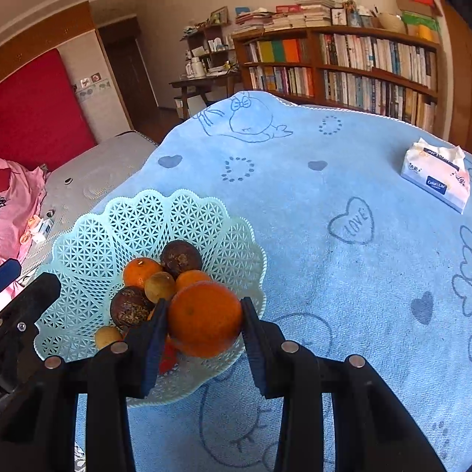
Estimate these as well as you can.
[request] From the camera's viewpoint, does the heaped basket at <87, 260> sit closer or farther than the orange at <205, 318>?
[reply] farther
[request] Along the horizontal axis of the image, is the orange at <205, 318> left or right of the heaped basket at <87, 260>?
[reply] right
[request] Quick one: the orange at <205, 318> narrower than 80 mm?
[reply] yes
